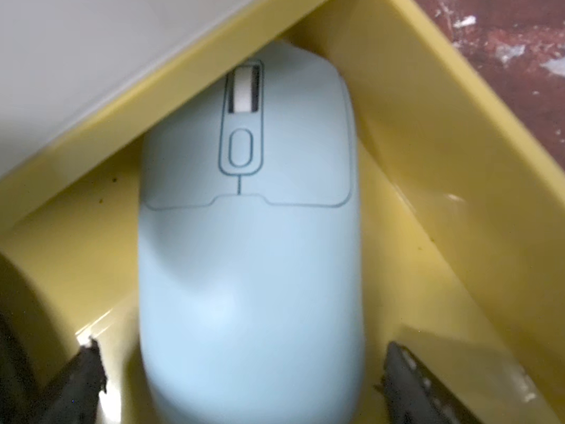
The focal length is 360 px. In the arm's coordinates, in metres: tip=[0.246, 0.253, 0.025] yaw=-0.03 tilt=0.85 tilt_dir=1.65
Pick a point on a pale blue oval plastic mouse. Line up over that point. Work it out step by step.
Pale blue oval plastic mouse: pixel (249, 268)
Where the gripper would land: (242, 365)
Error right in the image: about 0.004 m
Error up in the image: about 0.021 m
Image right, in the arm's axes = (cos(yaw), sin(yaw)) = (cos(-0.03), sin(-0.03)) = (1.000, -0.030)
Image up, in the arm's axes = (-sin(yaw), cos(yaw)) = (0.030, 1.000)
Move = error right * image right + error up * image up = 0.004 * (1.000, -0.030) + 0.021 * (0.030, 1.000) = (0.005, 0.021) m
Target = tip + move = (0.246, 0.253) + (0.005, 0.021) = (0.251, 0.274) m
Length of the move = sqrt(0.005^2 + 0.021^2) = 0.022 m
Lined up to begin with (within 0.02 m)? 0.022 >= 0.02, so no
